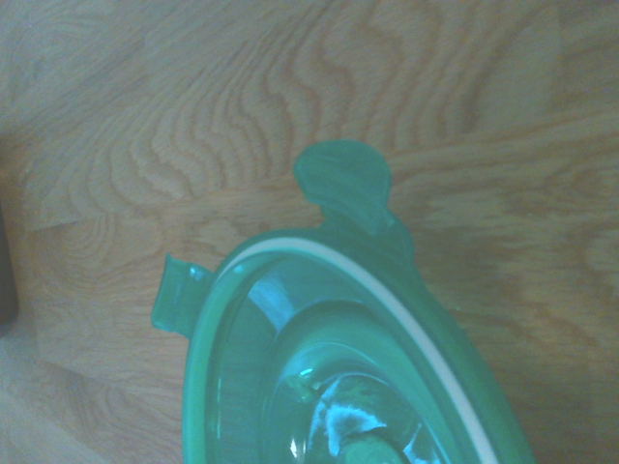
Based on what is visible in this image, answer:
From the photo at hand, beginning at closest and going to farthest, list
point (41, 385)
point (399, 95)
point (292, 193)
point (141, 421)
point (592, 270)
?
1. point (592, 270)
2. point (399, 95)
3. point (292, 193)
4. point (141, 421)
5. point (41, 385)

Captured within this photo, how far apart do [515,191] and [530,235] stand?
0.011m

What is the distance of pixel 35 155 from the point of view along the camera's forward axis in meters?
0.428

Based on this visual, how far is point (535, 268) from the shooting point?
13.5 centimetres

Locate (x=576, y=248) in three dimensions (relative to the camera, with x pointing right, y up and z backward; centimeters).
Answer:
(5.7, -0.5, -12.7)

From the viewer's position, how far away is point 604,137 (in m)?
0.120

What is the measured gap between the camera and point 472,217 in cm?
14.6

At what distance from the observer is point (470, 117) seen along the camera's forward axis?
143mm

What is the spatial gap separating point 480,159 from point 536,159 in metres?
0.014

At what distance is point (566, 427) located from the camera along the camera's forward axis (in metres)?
0.134

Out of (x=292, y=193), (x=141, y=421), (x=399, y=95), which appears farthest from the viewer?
(x=141, y=421)

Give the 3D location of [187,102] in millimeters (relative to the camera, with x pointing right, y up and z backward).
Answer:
(-53, 53, -250)

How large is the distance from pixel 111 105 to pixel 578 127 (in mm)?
252

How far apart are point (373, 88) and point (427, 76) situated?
0.019 meters

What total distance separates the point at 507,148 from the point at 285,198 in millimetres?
87

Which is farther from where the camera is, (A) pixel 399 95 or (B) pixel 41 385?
(B) pixel 41 385

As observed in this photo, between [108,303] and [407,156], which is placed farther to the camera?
[108,303]

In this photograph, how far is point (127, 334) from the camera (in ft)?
1.097

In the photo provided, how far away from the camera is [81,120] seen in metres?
0.349

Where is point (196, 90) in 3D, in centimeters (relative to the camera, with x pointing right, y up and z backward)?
(-4.7, 5.6, -24.3)

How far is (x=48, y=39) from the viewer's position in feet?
1.232

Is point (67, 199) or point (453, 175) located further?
point (67, 199)
